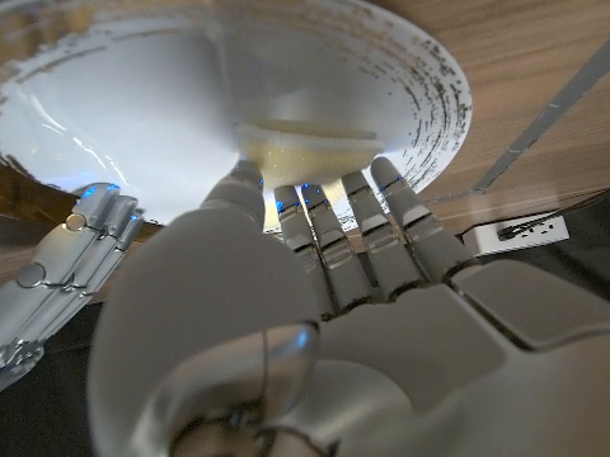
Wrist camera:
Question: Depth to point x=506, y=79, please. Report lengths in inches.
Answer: 5.3 inches.

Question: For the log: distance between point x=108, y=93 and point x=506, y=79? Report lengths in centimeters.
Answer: Roughly 17.1 centimeters.

